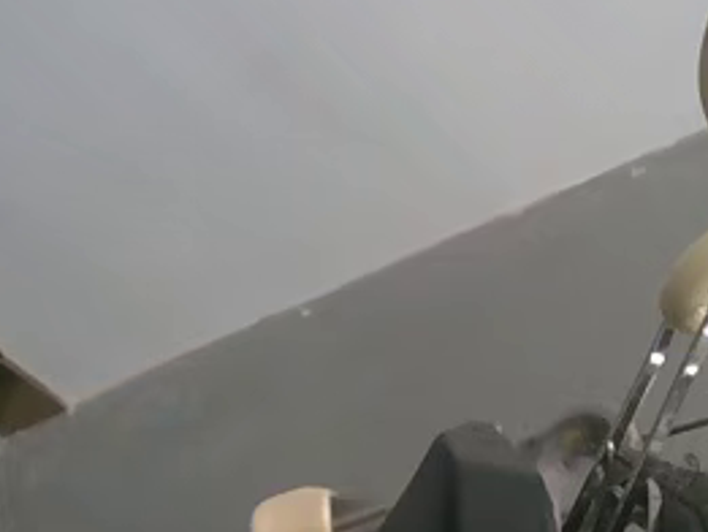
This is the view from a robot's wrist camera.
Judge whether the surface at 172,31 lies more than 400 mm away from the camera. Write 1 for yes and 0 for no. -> 1
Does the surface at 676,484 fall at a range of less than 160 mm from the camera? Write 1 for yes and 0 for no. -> 1
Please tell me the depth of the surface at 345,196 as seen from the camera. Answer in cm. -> around 84.7 cm
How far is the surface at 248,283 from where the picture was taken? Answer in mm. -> around 913 mm
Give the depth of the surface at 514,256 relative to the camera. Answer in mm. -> around 836 mm
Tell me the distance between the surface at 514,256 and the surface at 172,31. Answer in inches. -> around 11.7 in
